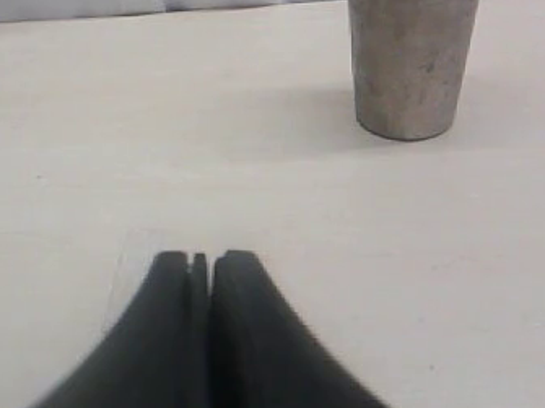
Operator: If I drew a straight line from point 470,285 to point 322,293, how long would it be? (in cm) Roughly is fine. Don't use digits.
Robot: Seven centimetres
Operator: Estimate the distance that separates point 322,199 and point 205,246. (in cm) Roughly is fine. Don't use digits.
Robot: Seven centimetres
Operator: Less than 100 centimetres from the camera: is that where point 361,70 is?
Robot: Yes
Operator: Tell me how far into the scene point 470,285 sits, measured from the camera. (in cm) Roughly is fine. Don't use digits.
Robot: Forty centimetres
